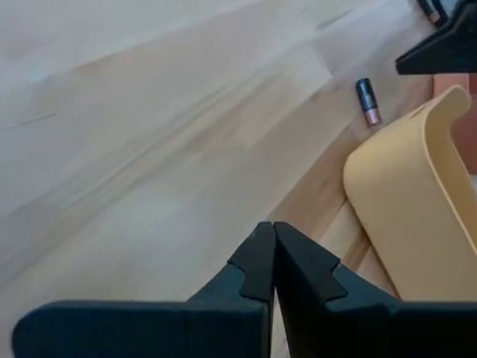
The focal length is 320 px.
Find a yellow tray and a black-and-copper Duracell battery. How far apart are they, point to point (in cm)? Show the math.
Yellow tray: at (449, 262), depth ≈ 21.6 cm
Black-and-copper Duracell battery: at (363, 85), depth ≈ 32.7 cm
Difference in the image plane ≈ 15.4 cm
Depth difference = 32.7 − 21.6 = 11.1 cm
Straight-line distance = √(difference in the image plane² + depth difference²) = √(15.4² + 11.1²) = 19.0 cm
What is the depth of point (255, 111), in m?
0.236
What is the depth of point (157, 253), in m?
0.166
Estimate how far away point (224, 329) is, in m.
0.035
